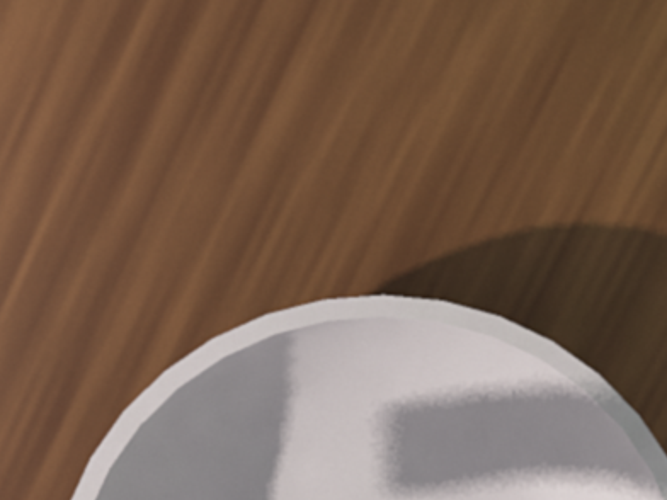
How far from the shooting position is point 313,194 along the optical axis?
0.580ft

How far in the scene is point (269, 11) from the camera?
0.569ft

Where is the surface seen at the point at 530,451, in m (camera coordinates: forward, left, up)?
(0.175, -0.032, -0.033)

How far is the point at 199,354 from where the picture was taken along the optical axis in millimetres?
154

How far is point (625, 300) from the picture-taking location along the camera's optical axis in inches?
6.97

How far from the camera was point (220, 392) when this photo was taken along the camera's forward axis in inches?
6.62

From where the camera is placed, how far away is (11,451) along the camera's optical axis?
0.605 ft

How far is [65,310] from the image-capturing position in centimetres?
18.1

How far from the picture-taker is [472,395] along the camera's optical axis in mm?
173

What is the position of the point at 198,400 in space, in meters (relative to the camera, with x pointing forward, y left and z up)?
(0.166, 0.020, -0.023)

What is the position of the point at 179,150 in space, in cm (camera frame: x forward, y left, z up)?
(17.7, 2.5, 1.6)

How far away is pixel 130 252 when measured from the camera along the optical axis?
17.9 cm
